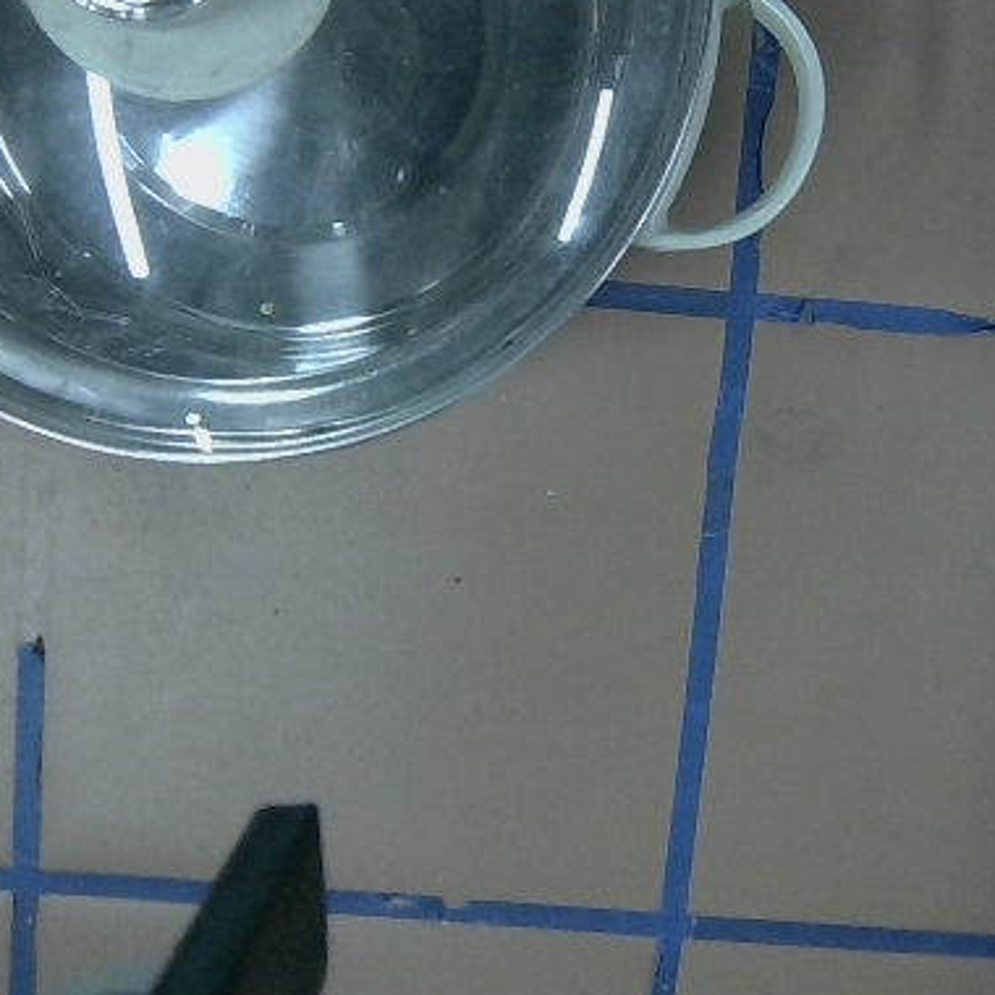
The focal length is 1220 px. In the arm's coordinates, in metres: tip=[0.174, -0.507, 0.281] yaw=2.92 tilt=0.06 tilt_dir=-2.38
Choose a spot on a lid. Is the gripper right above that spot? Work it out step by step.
Lid: pixel (213, 37)
Spot straight below the gripper: (606, 494)
Error right in the picture ~ -0.082 m
Error up in the picture ~ 0.124 m
Picture right, in the arm's axes = (cos(yaw), sin(yaw)) = (cos(2.92), sin(2.92)) = (-0.976, 0.220)
Picture up, in the arm's axes = (-sin(yaw), cos(yaw)) = (-0.220, -0.976)
Move = error right * picture right + error up * picture up = -0.082 * (-0.976, 0.220) + 0.124 * (-0.220, -0.976) = (0.053, -0.139) m
Goal = tip + move = (0.174, -0.507) + (0.053, -0.139) = (0.227, -0.646) m
Length of the move = sqrt(0.053**2 + (-0.139)**2) = 0.149 m
Lined up (within 0.02 m)? 0.149 >= 0.02, so no
